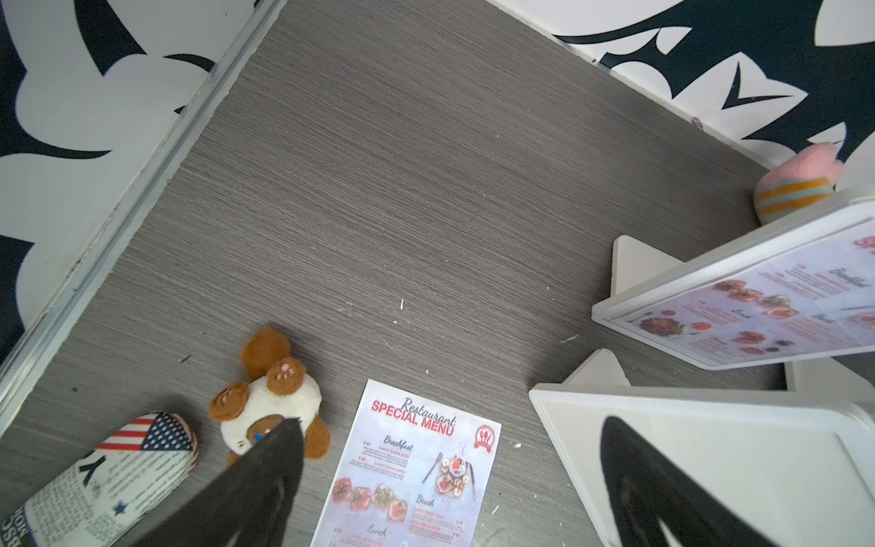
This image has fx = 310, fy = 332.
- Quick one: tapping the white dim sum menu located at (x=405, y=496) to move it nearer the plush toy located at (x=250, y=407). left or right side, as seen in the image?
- Right.
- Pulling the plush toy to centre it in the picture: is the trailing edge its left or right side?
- Left.
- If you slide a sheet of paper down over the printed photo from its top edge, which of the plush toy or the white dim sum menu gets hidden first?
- The plush toy.
